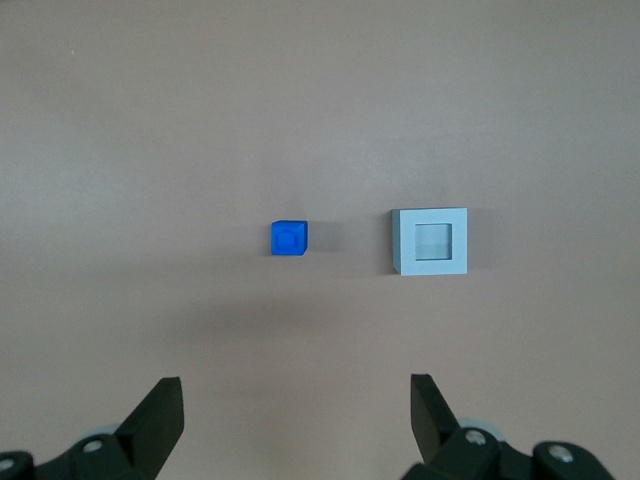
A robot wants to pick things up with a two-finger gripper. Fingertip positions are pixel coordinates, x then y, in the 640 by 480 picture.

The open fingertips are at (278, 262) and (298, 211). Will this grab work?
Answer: Yes

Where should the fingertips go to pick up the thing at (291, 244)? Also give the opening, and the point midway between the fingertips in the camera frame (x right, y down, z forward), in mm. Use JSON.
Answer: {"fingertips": [[266, 237], [312, 238]], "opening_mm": 66, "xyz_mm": [-50, -4, 551]}

